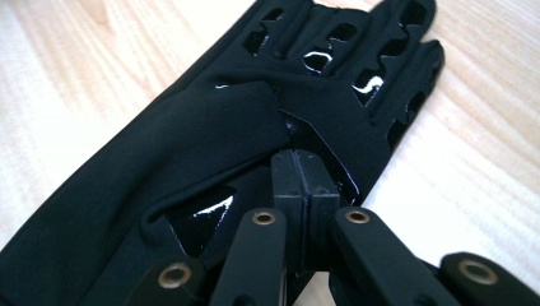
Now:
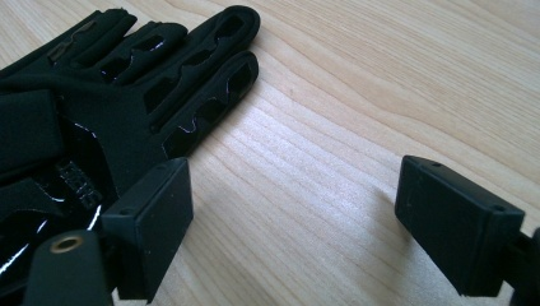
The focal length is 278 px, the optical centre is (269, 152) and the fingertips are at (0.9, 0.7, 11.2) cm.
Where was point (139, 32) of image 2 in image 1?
[318, 19]
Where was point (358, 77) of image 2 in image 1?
[520, 113]
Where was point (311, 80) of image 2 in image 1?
[468, 110]
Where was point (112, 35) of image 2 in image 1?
[299, 22]
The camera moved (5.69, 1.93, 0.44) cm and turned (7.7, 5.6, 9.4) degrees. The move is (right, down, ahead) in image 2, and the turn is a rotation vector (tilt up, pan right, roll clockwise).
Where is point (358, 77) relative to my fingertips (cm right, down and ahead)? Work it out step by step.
In image 1: (520, 113)
Lens distortion: small
Corrected for the turn = (520, 113) rotated by (-7.7, -5.6, -9.4) degrees = (465, 117)
Disparity in x = 465 − 358 = 107 px
Pixels from centre = 465 − 269 = 196 px
Depth = (focal length × move right − pixels from centre × move ahead) ÷ disparity = (278 × 5.69 − 196 × 0.44) ÷ 107 = (1581.82 − 86.24) ÷ 107 = 1495.58 ÷ 107 = 14.0 cm
Right of the camera = (x − centre x) × depth ÷ focal length = (358 − 269) × 14.0 ÷ 278 = 4.5 cm
Down from the camera = (y − centre y) × depth ÷ focal length = (77 − 152) × 14.0 ÷ 278 = -3.8 cm
Offset = (right, down, depth) − fingertips = (4.5, -3.8, 14.0) − (0.9, 0.7, 11.2) = (3.6, -4.5, 2.8) cm
Is that point where the fingertips would close? no
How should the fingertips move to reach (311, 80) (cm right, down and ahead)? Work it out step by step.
In image 1: (468, 110)
Lens distortion: small
Corrected for the turn = (468, 110) rotated by (-7.7, -5.6, -9.4) degrees = (421, 122)
Disparity in x = 421 − 311 = 110 px
Pixels from centre = 421 − 269 = 152 px
Depth = (focal length × move right − pixels from centre × move ahead) ÷ disparity = (278 × 5.69 − 152 × 0.44) ÷ 110 = (1581.82 − 66.88) ÷ 110 = 1514.94 ÷ 110 = 13.8 cm
Right of the camera = (x − centre x) × depth ÷ focal length = (311 − 269) × 13.8 ÷ 278 = 2.1 cm
Down from the camera = (y − centre y) × depth ÷ focal length = (80 − 152) × 13.8 ÷ 278 = -3.6 cm
Offset = (right, down, depth) − fingertips = (2.1, -3.6, 13.8) − (0.9, 0.7, 11.2) = (1.2, -4.3, 2.6) cm
Is that point where the fingertips would close? no
